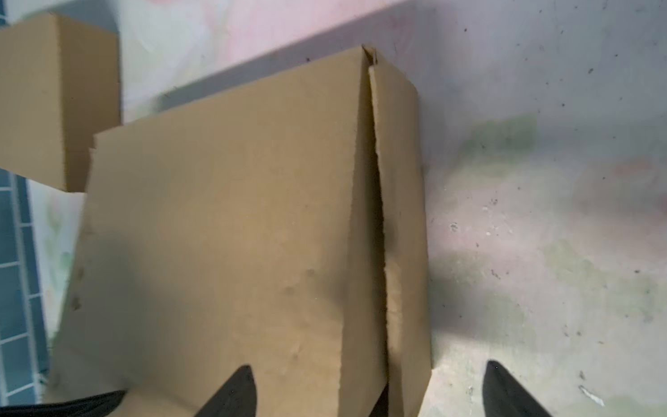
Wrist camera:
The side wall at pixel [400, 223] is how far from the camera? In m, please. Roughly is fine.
0.14 meters

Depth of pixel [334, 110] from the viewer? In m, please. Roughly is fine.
0.14 meters

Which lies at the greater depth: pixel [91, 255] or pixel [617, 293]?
pixel [91, 255]

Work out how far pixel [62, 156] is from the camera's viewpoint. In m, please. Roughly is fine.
0.34 meters

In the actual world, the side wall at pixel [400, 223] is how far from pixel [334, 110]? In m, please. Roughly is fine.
0.06 meters

